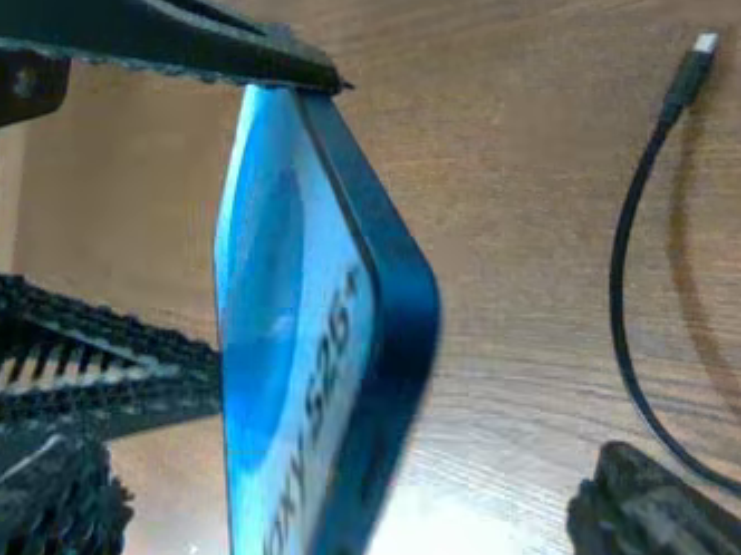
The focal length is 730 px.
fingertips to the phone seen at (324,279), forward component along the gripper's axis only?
1.2 centimetres.

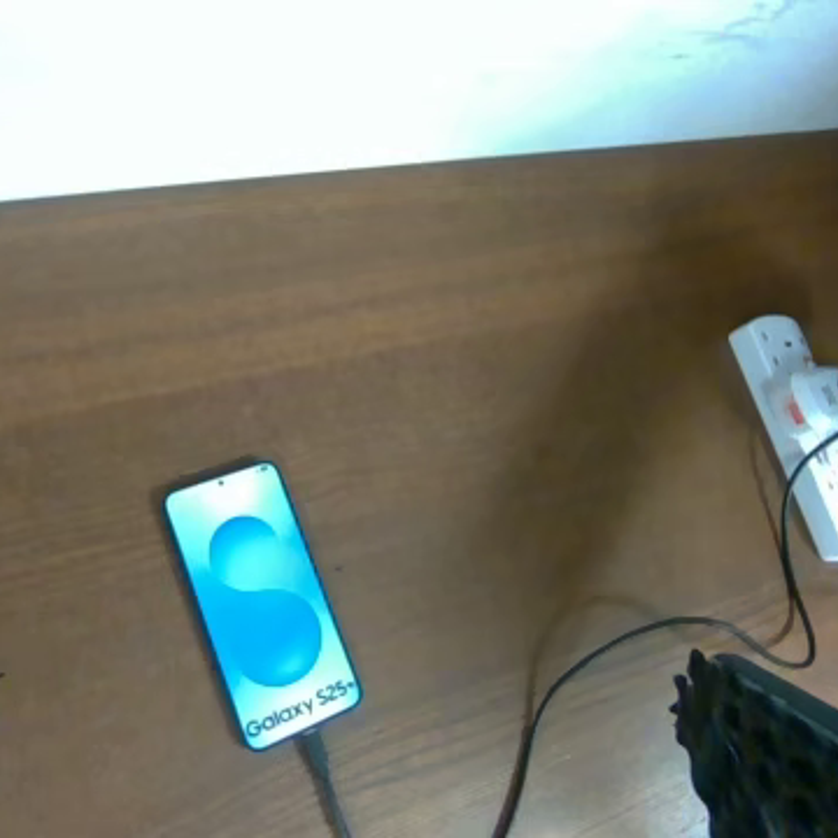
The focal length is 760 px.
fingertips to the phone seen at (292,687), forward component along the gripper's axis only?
25.6 centimetres.

